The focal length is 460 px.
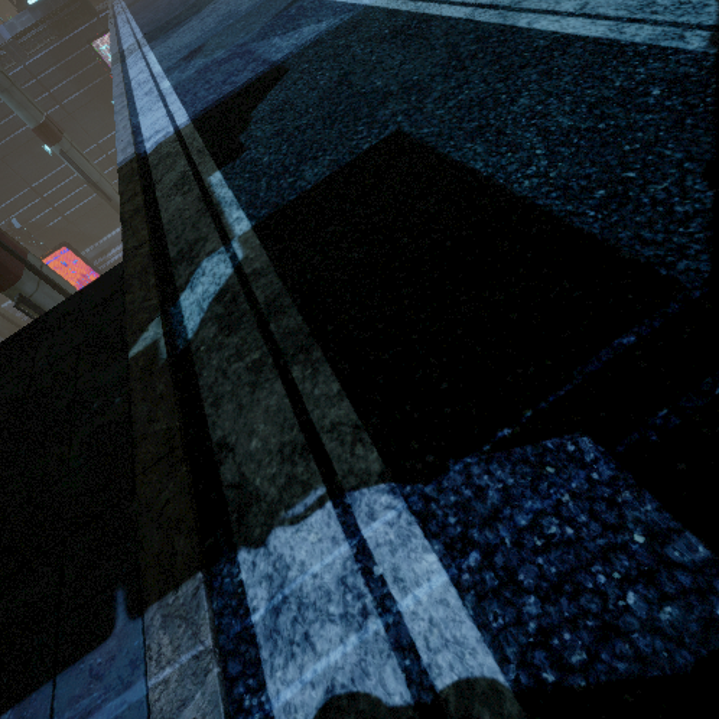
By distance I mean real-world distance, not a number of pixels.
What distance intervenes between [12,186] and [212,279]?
1730 inches

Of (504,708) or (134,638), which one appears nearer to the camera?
(504,708)

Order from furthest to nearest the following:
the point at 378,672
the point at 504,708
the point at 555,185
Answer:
the point at 555,185 > the point at 378,672 > the point at 504,708

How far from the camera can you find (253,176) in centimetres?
411

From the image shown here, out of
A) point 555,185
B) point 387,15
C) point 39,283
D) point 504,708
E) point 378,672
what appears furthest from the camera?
point 39,283

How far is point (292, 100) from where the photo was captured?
16.1ft

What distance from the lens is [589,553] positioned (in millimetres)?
1358

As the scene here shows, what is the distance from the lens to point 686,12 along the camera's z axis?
2768 millimetres

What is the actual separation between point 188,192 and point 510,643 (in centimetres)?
453

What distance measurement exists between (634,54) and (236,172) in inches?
130

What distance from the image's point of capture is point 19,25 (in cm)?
3190

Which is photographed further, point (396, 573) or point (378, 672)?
point (396, 573)

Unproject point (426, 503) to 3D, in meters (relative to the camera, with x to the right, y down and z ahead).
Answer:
(0.25, 0.52, 1.68)

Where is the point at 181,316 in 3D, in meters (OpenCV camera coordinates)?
(-1.21, -0.30, 3.26)

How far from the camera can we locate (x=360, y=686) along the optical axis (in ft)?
4.74

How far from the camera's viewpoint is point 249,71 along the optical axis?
20.9 feet

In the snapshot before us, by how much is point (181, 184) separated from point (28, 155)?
4105 cm

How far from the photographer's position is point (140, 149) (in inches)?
249

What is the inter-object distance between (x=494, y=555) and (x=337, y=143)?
3.41 metres

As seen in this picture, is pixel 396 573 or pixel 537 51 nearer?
pixel 396 573

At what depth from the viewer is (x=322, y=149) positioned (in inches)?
151

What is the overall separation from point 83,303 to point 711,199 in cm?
438

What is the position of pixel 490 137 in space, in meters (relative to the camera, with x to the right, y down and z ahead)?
(0.85, -1.43, 2.88)
